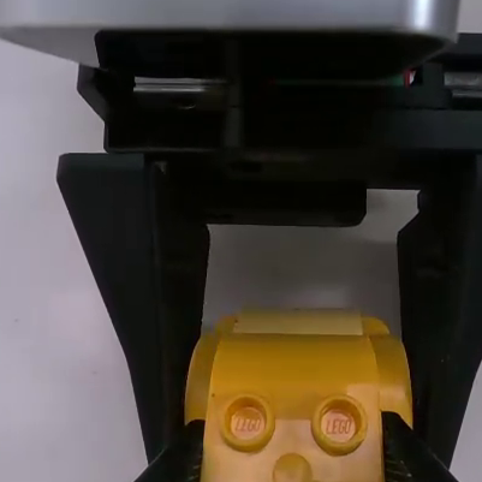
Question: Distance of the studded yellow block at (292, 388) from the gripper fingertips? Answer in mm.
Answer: Roughly 15 millimetres.

